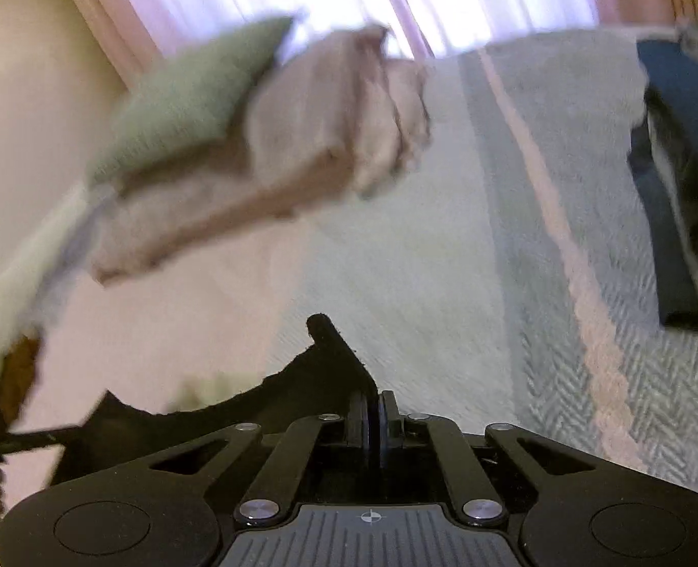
- I'd like to know which is nearer the camera: the green cloth near x=193, y=104 or point x=421, y=17.
- The green cloth near x=193, y=104.
- How far does the camera sit from the pale blue-grey blanket near x=473, y=261 (metres)? Round it.
- 0.30 m.
- How far is point x=599, y=359 from me, looking through this camera (metres)? Round it.
- 0.19 m.
- depth of point x=275, y=161
Measure in metres. Round it.
- 0.49 m.
